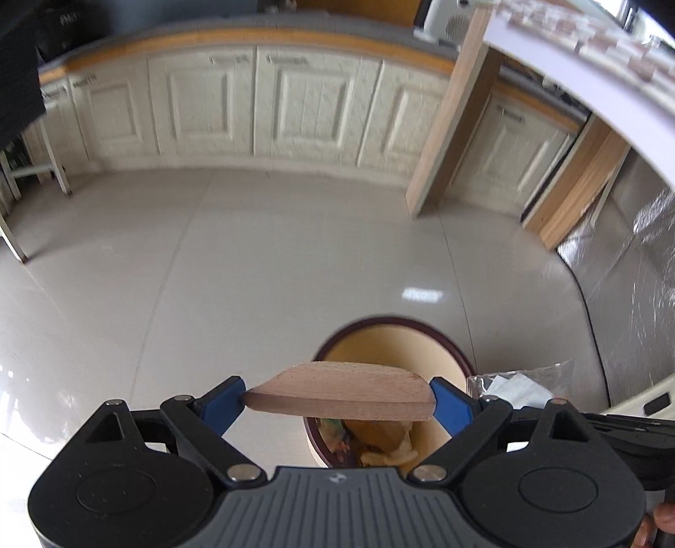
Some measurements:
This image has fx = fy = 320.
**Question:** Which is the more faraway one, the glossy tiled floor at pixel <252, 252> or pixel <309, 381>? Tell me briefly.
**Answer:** It would be the glossy tiled floor at pixel <252, 252>.

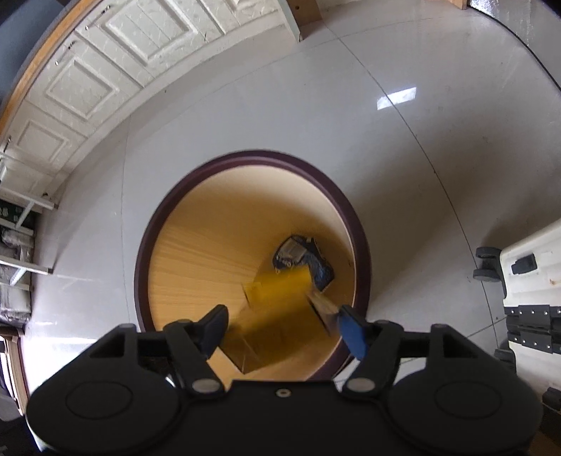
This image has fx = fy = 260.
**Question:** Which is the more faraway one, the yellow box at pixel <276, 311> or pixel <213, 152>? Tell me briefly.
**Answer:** It would be pixel <213, 152>.

